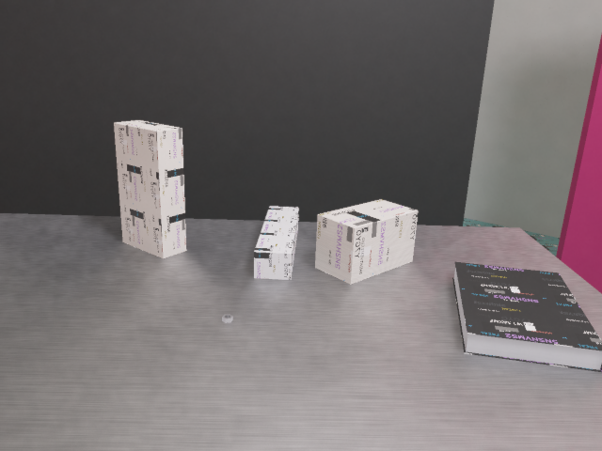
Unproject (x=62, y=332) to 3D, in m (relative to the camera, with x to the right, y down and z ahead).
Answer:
(-0.234, 0.105, 0.524)

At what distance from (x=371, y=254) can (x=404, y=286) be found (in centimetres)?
5.6

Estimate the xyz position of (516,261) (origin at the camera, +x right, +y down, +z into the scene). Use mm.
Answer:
(300, 50, 742)

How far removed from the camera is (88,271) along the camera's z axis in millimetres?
662

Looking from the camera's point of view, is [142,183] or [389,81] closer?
[142,183]

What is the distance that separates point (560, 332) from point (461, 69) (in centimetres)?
72.8

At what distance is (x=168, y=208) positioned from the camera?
2.275ft

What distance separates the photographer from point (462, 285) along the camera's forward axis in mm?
607

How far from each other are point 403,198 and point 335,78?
30.3 centimetres

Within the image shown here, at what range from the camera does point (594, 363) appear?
0.492 metres

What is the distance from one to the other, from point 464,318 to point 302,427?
0.226 m

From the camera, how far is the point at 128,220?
2.412 ft

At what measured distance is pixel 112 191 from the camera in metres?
1.169

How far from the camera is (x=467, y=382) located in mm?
468

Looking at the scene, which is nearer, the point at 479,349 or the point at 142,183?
the point at 479,349

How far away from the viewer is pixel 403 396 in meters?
0.446

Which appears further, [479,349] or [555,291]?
[555,291]
